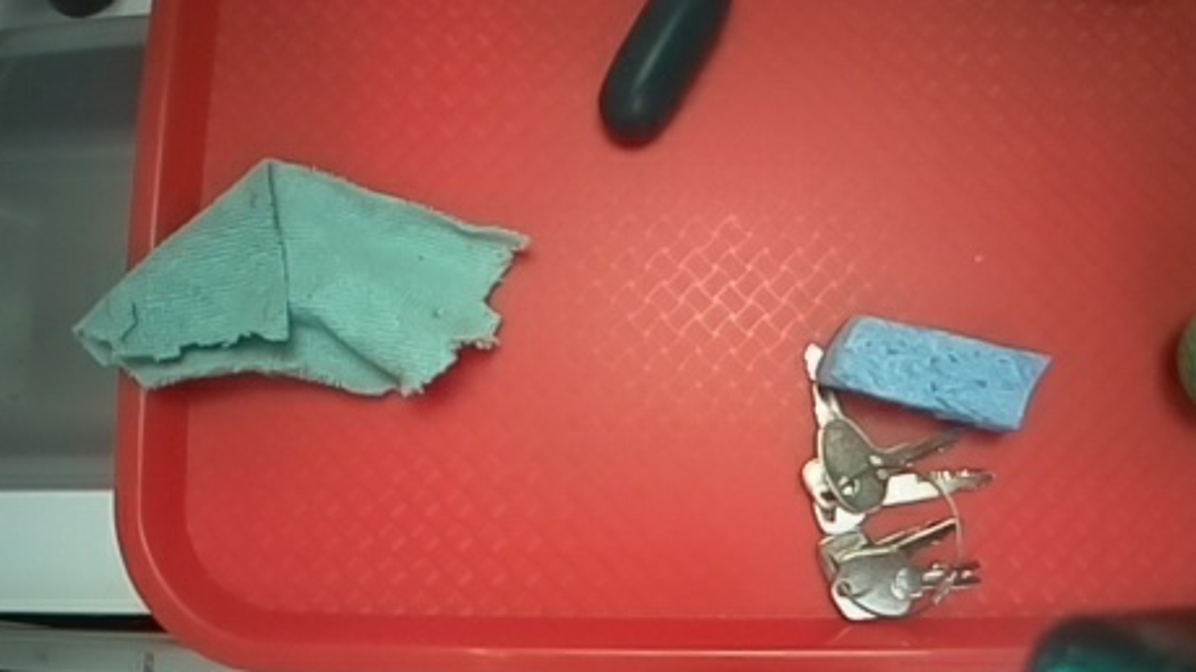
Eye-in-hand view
Question: What is the longest dimension of the blue sponge? [cm]
Answer: 7 cm.

Question: What is the depth value of the plastic pickle? [cm]
Answer: 28 cm.

Question: Hey, how wide's the blue sponge? [cm]
Answer: 3 cm.

Question: So how far away from us is the teal cloth in this picture? [cm]
Answer: 27 cm.

Question: For this image, determine the depth of the red tray. [cm]
Answer: 28 cm.

